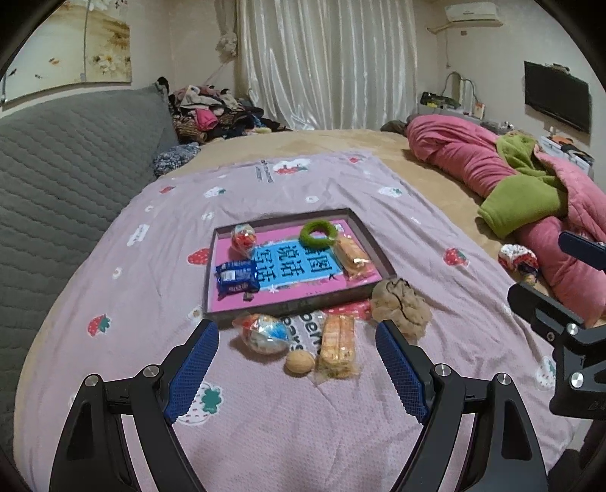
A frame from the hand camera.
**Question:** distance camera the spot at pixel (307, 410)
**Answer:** It's about 22.8 cm away.

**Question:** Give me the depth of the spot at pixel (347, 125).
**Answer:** Depth: 240.8 cm.

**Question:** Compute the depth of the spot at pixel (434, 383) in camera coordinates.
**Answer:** The spot at pixel (434, 383) sits about 6.8 cm away.

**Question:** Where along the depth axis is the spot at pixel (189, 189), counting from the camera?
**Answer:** 71.7 cm, roughly.

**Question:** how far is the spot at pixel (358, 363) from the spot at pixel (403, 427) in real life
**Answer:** roughly 10.2 cm

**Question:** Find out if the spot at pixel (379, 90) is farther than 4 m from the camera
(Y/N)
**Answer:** N

